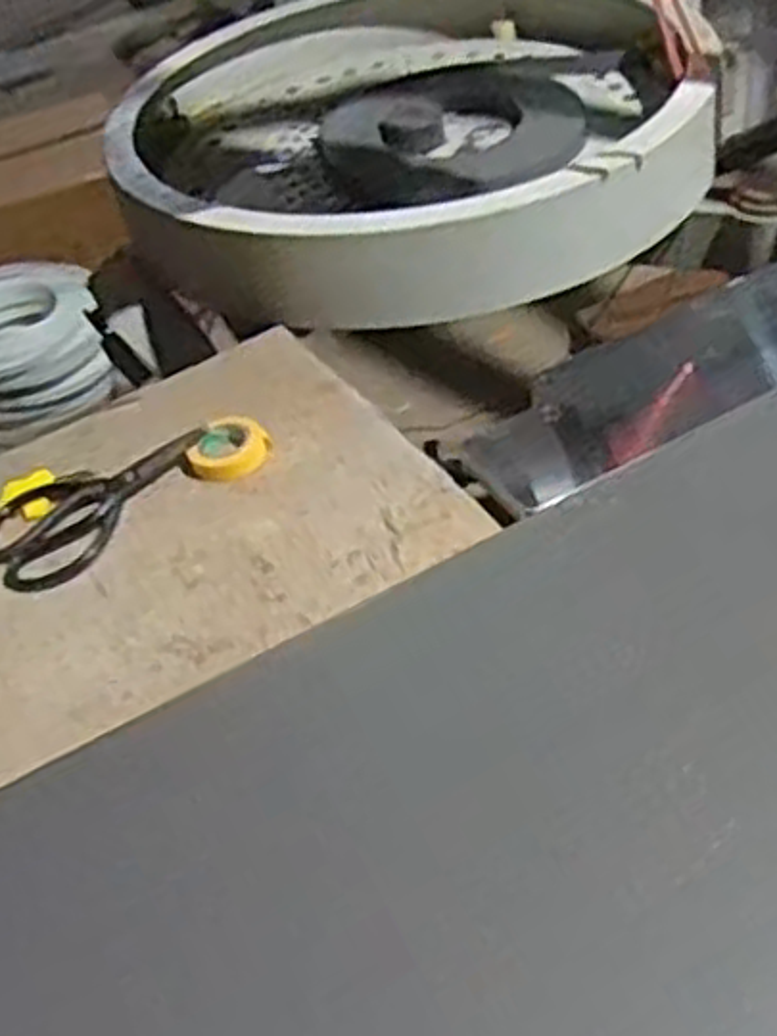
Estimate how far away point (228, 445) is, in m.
0.961
